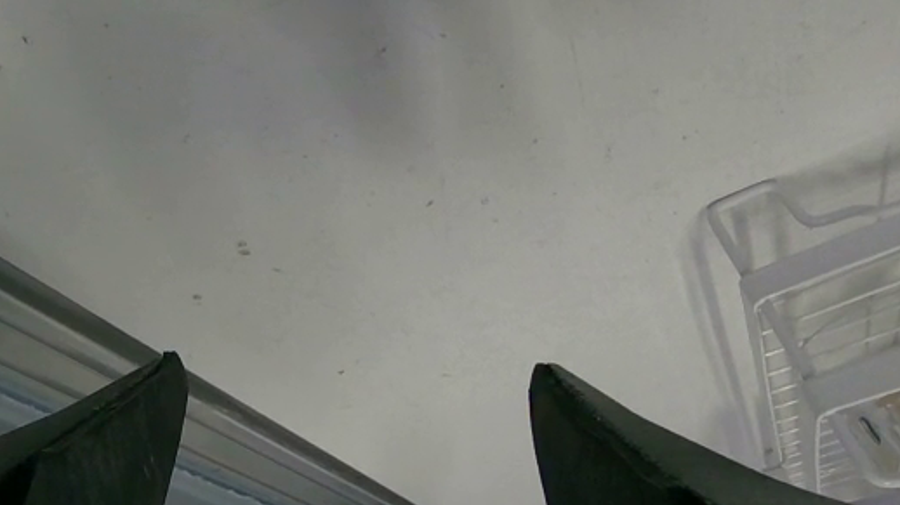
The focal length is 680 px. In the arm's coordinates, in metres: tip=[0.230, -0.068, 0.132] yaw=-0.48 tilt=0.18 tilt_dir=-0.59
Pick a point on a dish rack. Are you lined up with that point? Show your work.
Dish rack: at (843, 313)
Spot straight below the gripper: (301, 52)
Offset right in the image ≈ 0.313 m
Offset up in the image ≈ -0.205 m
Image right, in the arm's axes = (cos(yaw), sin(yaw)) = (cos(-0.48), sin(-0.48)) = (0.887, -0.462)
Image up, in the arm's axes = (-sin(yaw), cos(yaw)) = (0.462, 0.887)
Move = offset right * image right + offset up * image up = 0.313 * (0.887, -0.462) + (-0.205) * (0.462, 0.887) = (0.183, -0.326) m
Target = tip + move = (0.230, -0.068) + (0.183, -0.326) = (0.413, -0.394) m
Length of the move = sqrt(0.183^2 + (-0.326)^2) = 0.374 m
Lined up (within 0.02 m)? 0.374 >= 0.02, so no
